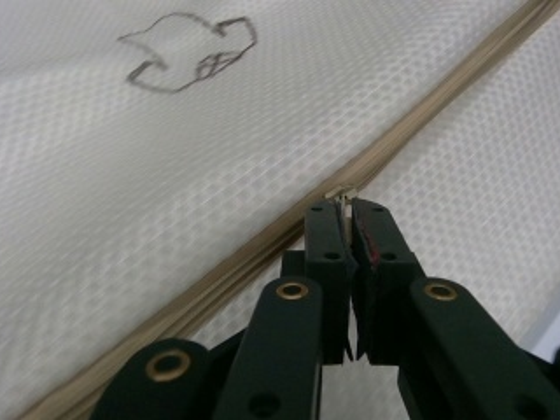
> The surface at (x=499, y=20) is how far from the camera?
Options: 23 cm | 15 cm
15 cm
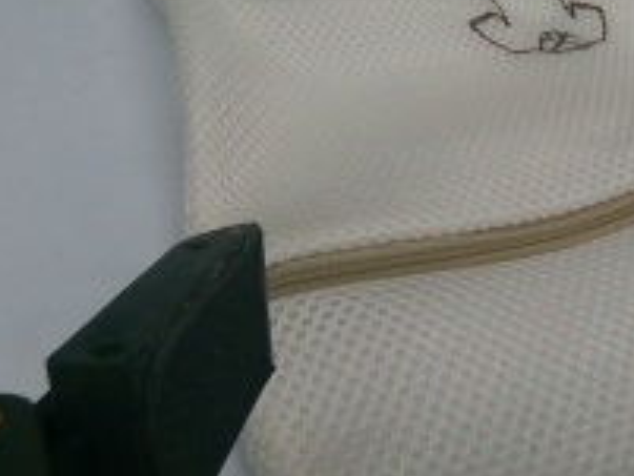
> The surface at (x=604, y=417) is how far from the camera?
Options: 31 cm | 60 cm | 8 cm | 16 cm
16 cm
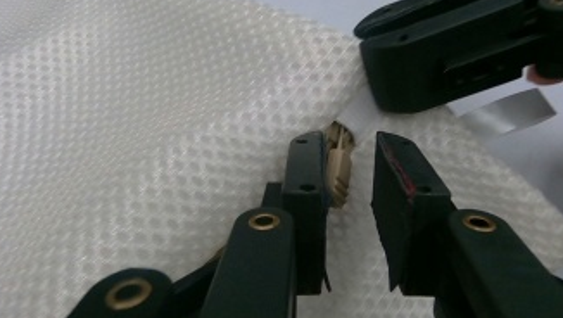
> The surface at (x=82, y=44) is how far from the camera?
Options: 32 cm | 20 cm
20 cm
